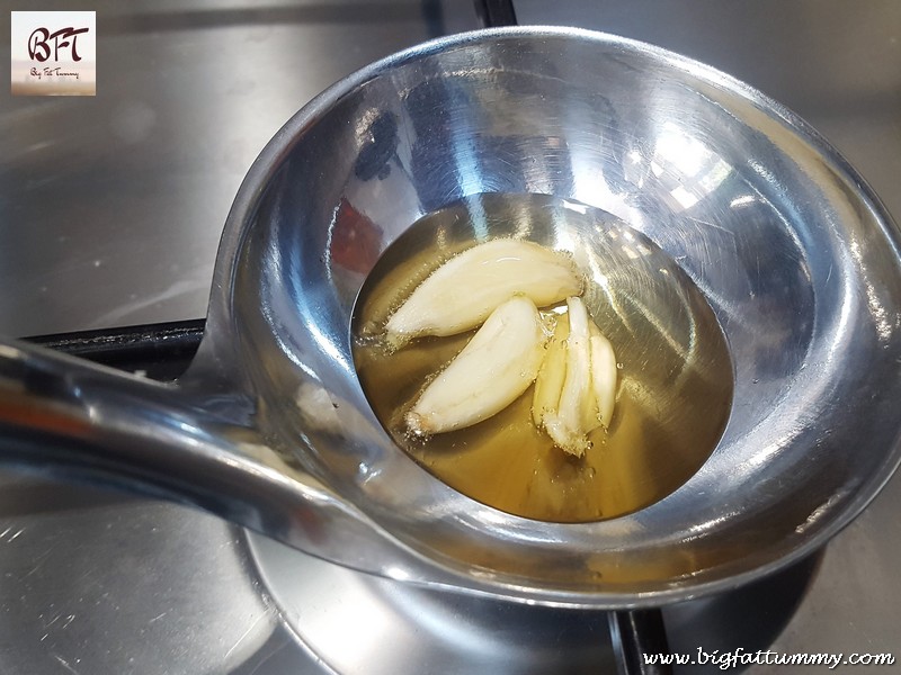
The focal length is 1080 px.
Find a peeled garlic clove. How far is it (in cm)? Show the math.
Location: (482, 288)
Edge pixels: (385, 324), (568, 259)
Apparent size = sqrt((568 - 385)^2 + (324 - 259)^2) = 194 px
Real size ≈ 2.8 cm
Depth = focal length * real size / apparent size = 1080 * 2.8 / 194 = 15.6 cm
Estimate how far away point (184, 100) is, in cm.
18.3
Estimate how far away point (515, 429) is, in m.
0.148
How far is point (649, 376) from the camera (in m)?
0.155
